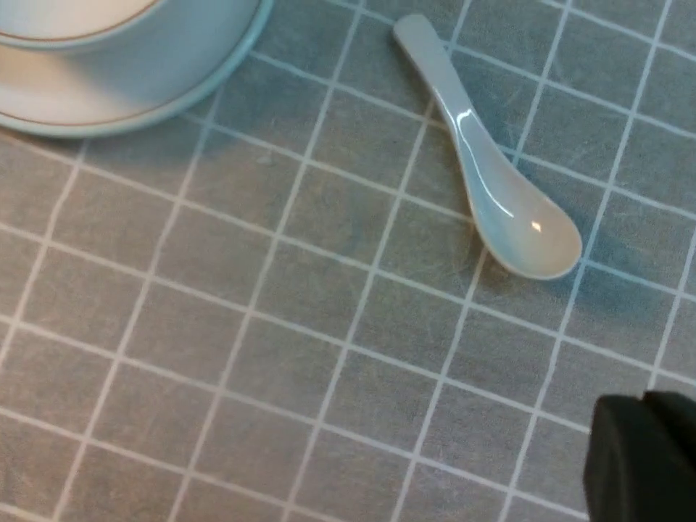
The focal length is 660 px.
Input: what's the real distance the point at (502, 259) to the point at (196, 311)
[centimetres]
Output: 14.5
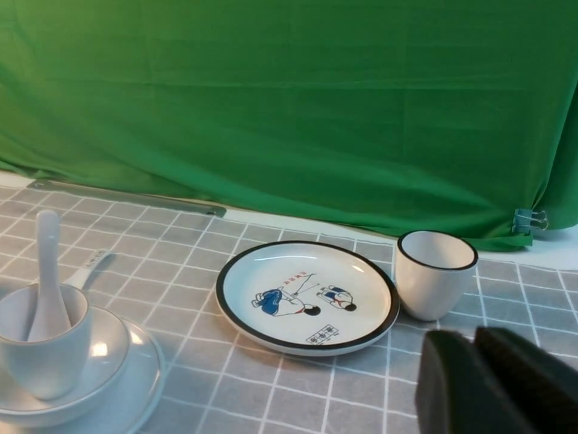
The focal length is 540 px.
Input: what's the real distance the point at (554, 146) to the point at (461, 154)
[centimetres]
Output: 10.5
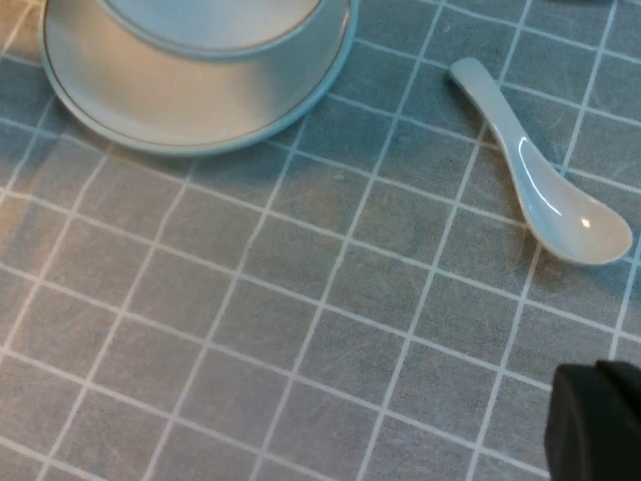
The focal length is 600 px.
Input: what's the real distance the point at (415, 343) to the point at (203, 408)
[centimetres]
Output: 11.1
